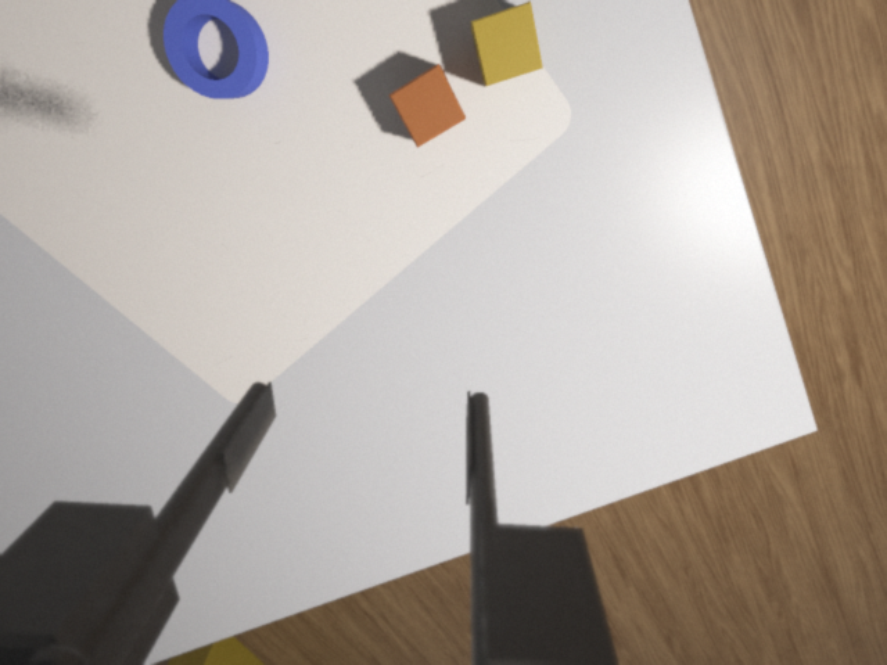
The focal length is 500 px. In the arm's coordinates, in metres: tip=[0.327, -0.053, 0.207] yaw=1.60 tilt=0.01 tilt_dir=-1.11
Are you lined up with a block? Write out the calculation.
Block: pixel (506, 45)
Spot straight below the gripper: (434, 199)
Error right in the picture ≈ 0.039 m
Error up in the picture ≈ 0.087 m
Picture right, in the arm's axes = (cos(yaw), sin(yaw)) = (cos(1.60), sin(1.60)) = (-0.029, 1.000)
Picture up, in the arm's axes = (-sin(yaw), cos(yaw)) = (-1.000, -0.029)
Move = error right × picture right + error up × picture up = 0.039 × (-0.029, 1.000) + 0.087 × (-1.000, -0.029) = (-0.088, 0.036) m
Target = tip + move = (0.327, -0.053) + (-0.088, 0.036) = (0.239, -0.017) m
Length of the move = √((-0.088)² + 0.036²) = 0.095 m
Lined up (within 0.02 m)? 0.095 ≥ 0.02, so no
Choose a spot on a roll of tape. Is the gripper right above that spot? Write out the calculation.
Roll of tape: pixel (189, 56)
Spot straight below the gripper: (434, 199)
Error right in the picture ≈ -0.141 m
Error up in the picture ≈ 0.079 m
Picture right, in the arm's axes = (cos(yaw), sin(yaw)) = (cos(1.60), sin(1.60)) = (-0.029, 1.000)
Picture up, in the arm's axes = (-sin(yaw), cos(yaw)) = (-1.000, -0.029)
Move = error right × picture right + error up × picture up = -0.141 × (-0.029, 1.000) + 0.079 × (-1.000, -0.029) = (-0.075, -0.143) m
Target = tip + move = (0.327, -0.053) + (-0.075, -0.143) = (0.252, -0.196) m
Length of the move = √((-0.075)² + (-0.143)²) = 0.161 m
Lined up (within 0.02 m)? 0.161 ≥ 0.02, so no
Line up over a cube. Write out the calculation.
Cube: pixel (427, 105)
Spot straight below the gripper: (434, 199)
Error right in the picture ≈ -0.003 m
Error up in the picture ≈ 0.057 m
Picture right, in the arm's axes = (cos(yaw), sin(yaw)) = (cos(1.60), sin(1.60)) = (-0.029, 1.000)
Picture up, in the arm's axes = (-sin(yaw), cos(yaw)) = (-1.000, -0.029)
Move = error right × picture right + error up × picture up = -0.003 × (-0.029, 1.000) + 0.057 × (-1.000, -0.029) = (-0.057, -0.005) m
Target = tip + move = (0.327, -0.053) + (-0.057, -0.005) = (0.270, -0.058) m
Length of the move = √((-0.057)² + (-0.005)²) = 0.057 m
Lined up before moving (within 0.02 m)? 0.057 ≥ 0.02, so no
